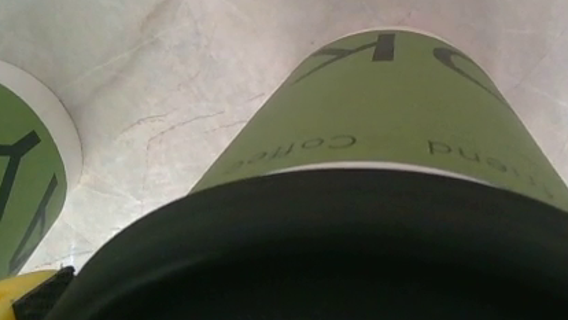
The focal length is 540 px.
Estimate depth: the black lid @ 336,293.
About 5.4 centimeters
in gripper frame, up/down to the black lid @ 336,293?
Up: 3.1 centimeters
